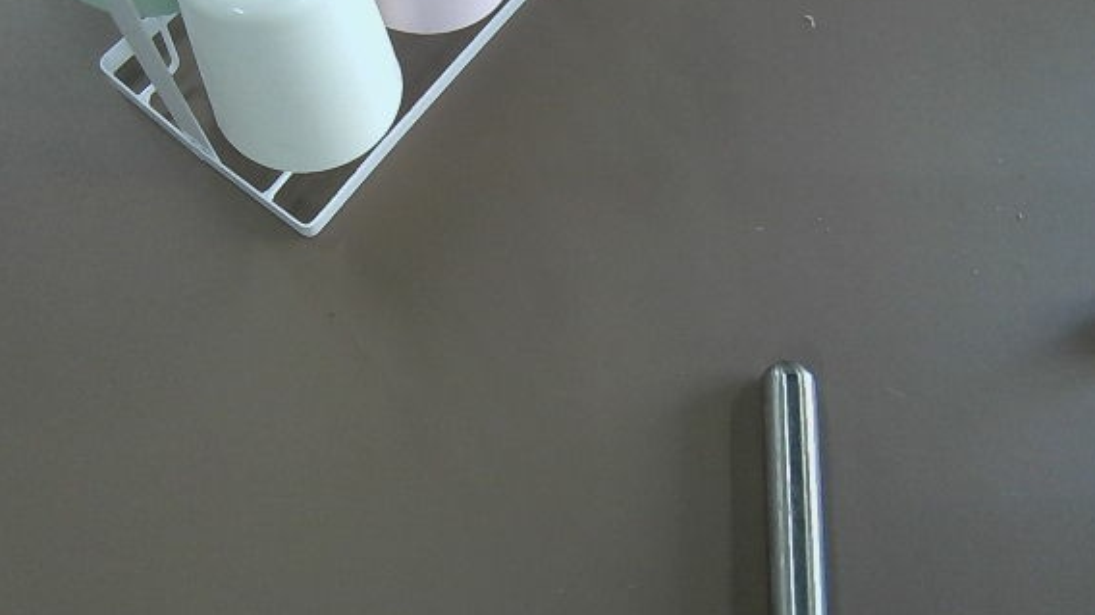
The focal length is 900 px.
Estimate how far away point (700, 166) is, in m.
0.453
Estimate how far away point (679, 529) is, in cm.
40.7
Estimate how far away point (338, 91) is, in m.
0.319
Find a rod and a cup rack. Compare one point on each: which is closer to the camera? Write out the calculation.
Rod: pixel (795, 454), depth: about 40.1 cm
Cup rack: pixel (147, 64), depth: about 35.3 cm
Depths: 35.3 < 40.1
Closer to the camera: cup rack
